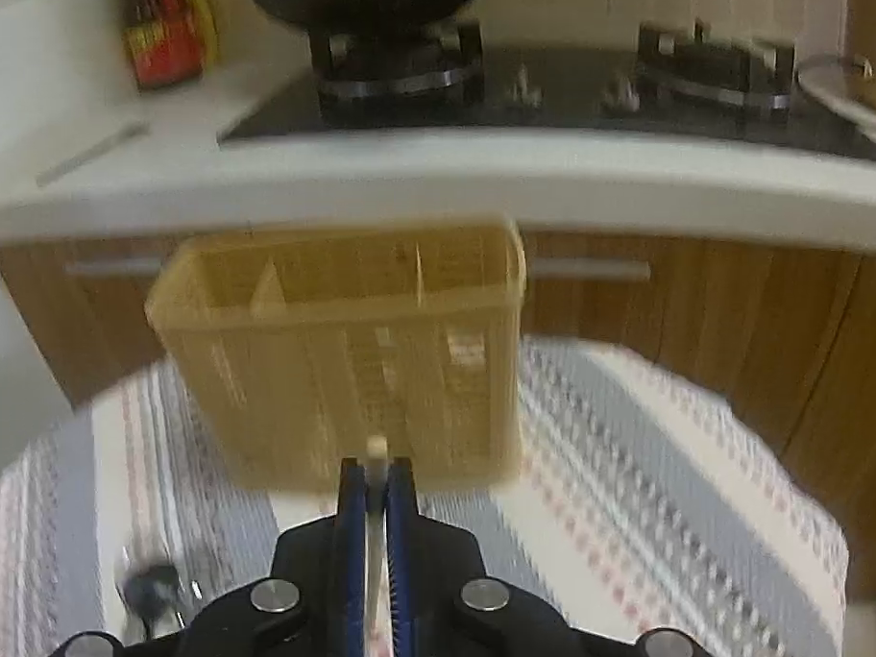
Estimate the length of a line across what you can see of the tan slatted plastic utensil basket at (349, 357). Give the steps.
Physical size ≈ 17.6 cm
Edge pixels: (176, 368), (518, 353)
Size in the image = √((518 - 176)² + (368 - 353)²) = 342 px
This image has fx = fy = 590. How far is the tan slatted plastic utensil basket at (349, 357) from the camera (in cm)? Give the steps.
Distance from the camera = focal length × physical size / size in the image = 590 × 17.6 / 342 = 30.4 cm
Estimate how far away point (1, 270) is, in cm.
66.7
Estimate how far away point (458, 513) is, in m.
0.333
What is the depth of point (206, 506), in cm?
36.4
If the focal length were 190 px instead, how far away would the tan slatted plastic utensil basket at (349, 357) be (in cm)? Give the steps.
Distance from the camera = focal length × physical size / size in the image = 190 × 17.6 / 342 = 9.8 cm
